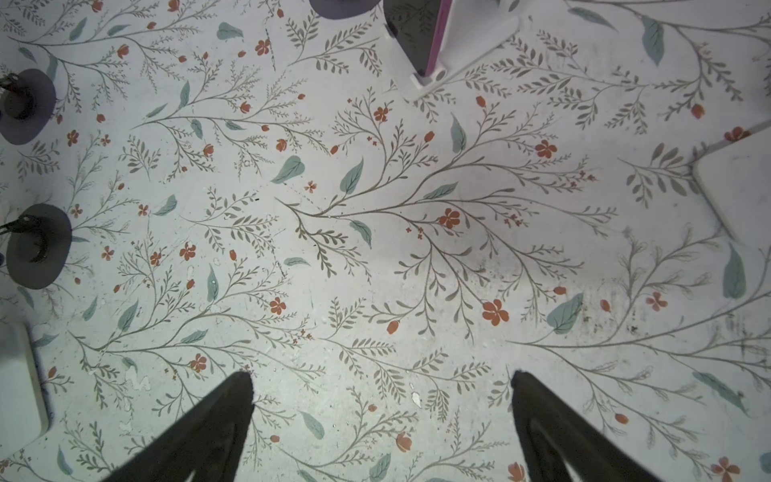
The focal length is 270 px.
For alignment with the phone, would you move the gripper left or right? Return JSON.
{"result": "right"}
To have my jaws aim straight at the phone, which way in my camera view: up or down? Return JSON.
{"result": "up"}
